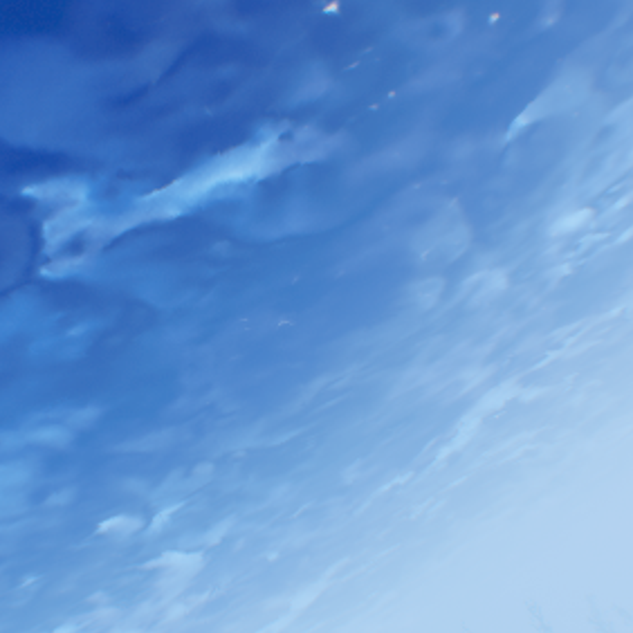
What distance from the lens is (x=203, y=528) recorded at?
2044cm

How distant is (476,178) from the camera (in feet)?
47.1

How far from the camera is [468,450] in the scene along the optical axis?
3021 centimetres

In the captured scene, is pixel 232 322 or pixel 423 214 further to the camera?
pixel 423 214

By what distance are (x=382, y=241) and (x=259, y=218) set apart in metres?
3.43

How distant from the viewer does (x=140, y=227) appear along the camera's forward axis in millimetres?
10019

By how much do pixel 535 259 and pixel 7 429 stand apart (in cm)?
1331

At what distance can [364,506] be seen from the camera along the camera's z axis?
28233 millimetres

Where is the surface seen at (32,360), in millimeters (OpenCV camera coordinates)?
(-4483, 695, 10733)

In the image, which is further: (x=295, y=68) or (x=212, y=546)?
(x=212, y=546)

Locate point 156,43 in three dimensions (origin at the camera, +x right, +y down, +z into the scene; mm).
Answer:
(-1853, -3070, 8059)

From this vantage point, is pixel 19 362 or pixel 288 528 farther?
pixel 288 528

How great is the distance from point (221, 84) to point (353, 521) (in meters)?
23.2

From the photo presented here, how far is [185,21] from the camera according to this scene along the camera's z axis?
8.08 m

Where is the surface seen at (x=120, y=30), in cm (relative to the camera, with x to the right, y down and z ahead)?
(-216, -309, 767)

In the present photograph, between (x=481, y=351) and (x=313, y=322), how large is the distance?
8.59 meters

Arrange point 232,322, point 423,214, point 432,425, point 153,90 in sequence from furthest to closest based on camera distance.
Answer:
point 432,425 > point 423,214 > point 232,322 > point 153,90

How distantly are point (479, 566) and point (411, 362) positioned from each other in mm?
50287

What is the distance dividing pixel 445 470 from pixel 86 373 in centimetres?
2178

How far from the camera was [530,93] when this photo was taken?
521 inches

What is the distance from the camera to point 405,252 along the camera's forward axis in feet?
49.0

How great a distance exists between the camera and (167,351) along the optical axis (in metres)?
12.7

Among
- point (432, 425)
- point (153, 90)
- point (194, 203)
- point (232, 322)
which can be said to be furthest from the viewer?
point (432, 425)
